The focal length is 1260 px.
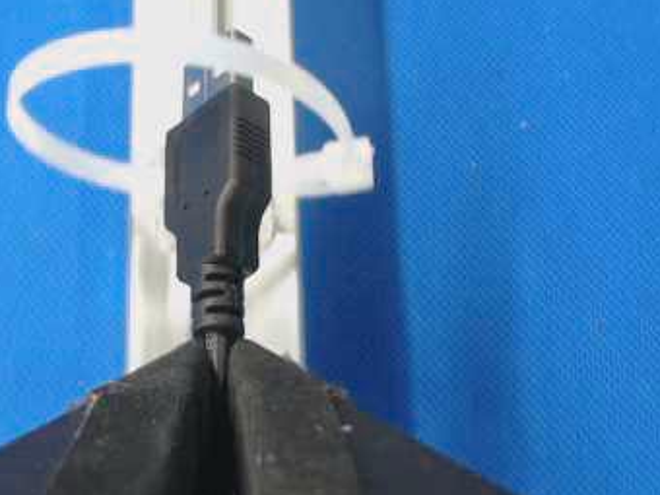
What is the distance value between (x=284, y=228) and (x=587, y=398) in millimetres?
69

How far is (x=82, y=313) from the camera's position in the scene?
0.239 m

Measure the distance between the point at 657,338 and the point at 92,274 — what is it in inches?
4.29

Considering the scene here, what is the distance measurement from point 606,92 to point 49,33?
117 millimetres

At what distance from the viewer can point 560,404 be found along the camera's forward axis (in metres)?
0.238

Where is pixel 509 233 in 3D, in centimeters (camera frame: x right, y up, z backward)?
(3.5, 0.3, -25.4)

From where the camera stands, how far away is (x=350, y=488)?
0.315 ft

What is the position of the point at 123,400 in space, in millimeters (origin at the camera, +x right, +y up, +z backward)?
(-20, -15, -122)

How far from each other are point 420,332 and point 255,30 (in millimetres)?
65

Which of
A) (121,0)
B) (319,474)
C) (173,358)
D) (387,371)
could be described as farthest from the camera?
(121,0)

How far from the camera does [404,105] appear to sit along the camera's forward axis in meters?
0.265

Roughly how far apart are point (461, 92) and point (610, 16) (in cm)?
3.9

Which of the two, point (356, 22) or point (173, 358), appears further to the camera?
point (356, 22)

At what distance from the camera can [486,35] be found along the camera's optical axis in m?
0.274

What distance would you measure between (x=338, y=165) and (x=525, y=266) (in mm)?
60

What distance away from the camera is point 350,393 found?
0.771 ft

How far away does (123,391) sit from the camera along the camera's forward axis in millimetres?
124

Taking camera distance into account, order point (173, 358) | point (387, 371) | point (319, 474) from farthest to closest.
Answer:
1. point (387, 371)
2. point (173, 358)
3. point (319, 474)

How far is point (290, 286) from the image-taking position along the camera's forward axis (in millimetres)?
209

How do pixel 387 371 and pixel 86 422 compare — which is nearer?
pixel 86 422

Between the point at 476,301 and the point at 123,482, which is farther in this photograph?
the point at 476,301

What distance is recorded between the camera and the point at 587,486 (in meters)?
0.231

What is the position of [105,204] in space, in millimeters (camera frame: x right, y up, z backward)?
(-45, 9, -250)
